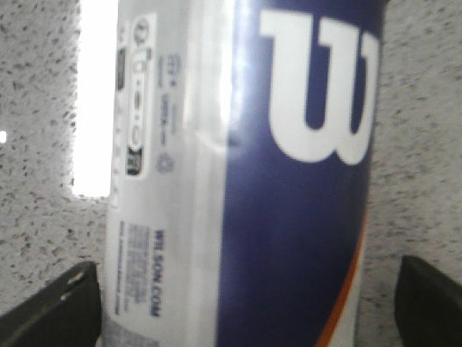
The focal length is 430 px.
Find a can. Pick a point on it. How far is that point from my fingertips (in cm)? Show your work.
Where the fingertips would meet: pixel (260, 292), depth ≈ 11.7 cm
Can: pixel (248, 70), depth ≈ 7.9 cm
Ahead = object depth - fingertip depth = 7.9 - 11.7 = -3.8 cm
Right of the fingertips ≈ -0.3 cm
Down from the fingertips ≈ -5.1 cm
Distance = √(ahead² + right² + down²) = √((-3.8)² + (-0.3)² + (-5.1)²) = 6.4 cm
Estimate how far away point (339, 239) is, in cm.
8.8
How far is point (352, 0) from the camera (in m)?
0.08
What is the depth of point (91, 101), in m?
0.16
